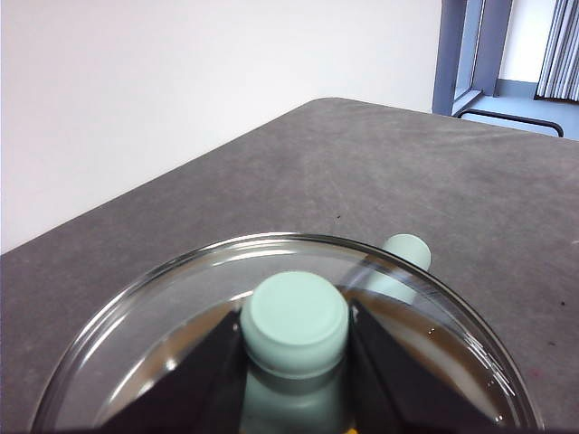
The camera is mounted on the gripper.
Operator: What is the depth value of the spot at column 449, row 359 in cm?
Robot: 15.9
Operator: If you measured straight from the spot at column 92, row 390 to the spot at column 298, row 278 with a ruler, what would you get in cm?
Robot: 8.5
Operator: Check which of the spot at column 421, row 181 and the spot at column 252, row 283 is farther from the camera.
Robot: spot at column 421, row 181
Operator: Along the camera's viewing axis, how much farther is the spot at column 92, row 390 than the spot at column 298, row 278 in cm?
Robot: 2.5
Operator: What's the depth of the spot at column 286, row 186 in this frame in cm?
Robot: 57.7
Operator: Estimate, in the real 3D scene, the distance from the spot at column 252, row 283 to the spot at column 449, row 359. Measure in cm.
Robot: 8.5
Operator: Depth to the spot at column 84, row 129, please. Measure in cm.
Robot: 52.0
